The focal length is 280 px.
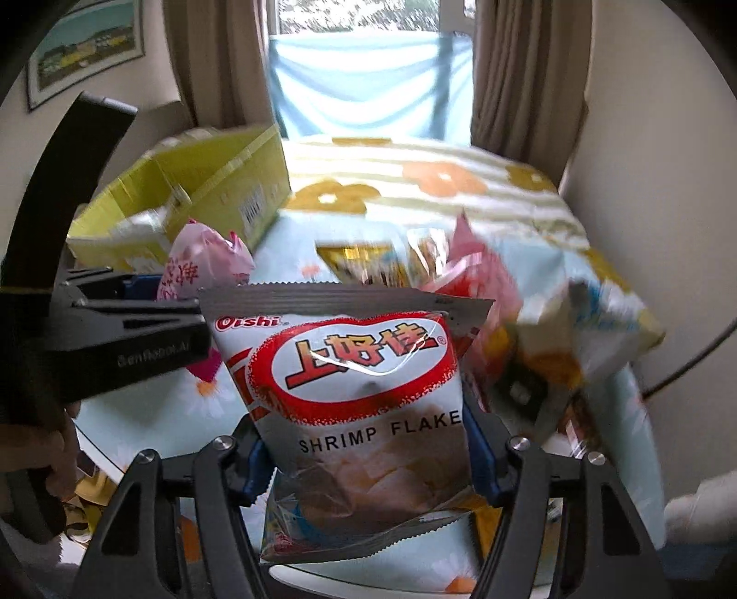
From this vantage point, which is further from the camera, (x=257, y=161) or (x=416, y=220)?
(x=416, y=220)

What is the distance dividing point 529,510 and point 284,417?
7.2cm

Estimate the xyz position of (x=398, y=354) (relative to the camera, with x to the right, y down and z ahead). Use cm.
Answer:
(0.9, 1.2, 8.6)

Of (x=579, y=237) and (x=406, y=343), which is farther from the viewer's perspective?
(x=579, y=237)

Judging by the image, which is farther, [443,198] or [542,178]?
[542,178]

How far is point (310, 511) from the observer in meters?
0.077

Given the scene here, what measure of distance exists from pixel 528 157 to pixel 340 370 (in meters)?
1.589

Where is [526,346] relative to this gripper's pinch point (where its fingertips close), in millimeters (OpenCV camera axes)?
(111, -13, 49)

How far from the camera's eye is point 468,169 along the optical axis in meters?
0.943

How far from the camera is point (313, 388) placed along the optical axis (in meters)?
0.078

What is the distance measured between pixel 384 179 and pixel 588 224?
0.899 metres

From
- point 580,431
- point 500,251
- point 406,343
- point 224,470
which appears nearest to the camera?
point 224,470

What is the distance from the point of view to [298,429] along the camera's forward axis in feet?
0.249

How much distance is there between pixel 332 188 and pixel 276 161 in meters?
0.526

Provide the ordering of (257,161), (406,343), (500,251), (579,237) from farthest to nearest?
1. (579,237)
2. (500,251)
3. (257,161)
4. (406,343)

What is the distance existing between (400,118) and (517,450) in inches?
65.20

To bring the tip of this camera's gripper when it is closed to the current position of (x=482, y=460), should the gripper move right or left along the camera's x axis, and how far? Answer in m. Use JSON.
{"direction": "right", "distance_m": 0.034}

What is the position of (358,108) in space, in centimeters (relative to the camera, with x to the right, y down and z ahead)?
(-5.6, -113.8, 126.4)

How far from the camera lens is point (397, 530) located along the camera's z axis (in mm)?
80

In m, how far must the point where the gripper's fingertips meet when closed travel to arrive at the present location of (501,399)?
0.150

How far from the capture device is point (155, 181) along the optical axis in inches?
15.49

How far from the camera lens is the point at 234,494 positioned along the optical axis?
0.199 ft

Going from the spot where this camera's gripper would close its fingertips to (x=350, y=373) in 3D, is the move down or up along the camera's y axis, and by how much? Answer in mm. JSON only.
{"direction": "up", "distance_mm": 19}

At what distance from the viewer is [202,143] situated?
1.165 feet

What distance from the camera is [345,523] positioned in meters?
0.076

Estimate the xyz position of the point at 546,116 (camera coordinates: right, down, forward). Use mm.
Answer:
(885, -981, 925)

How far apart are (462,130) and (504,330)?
5.033 feet
